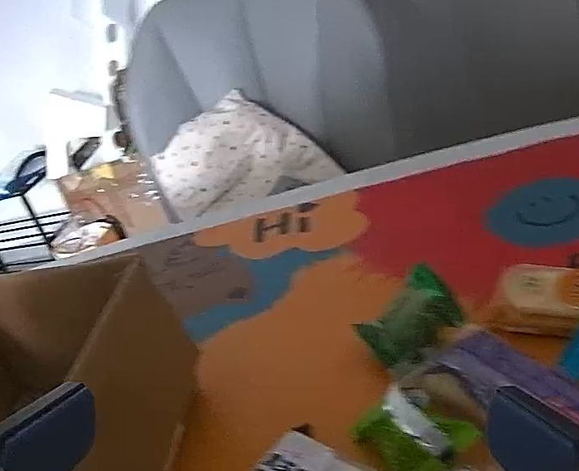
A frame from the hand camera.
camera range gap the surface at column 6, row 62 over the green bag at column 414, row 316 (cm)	168
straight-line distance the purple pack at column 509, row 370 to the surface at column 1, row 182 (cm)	195
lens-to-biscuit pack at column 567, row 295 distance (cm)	31
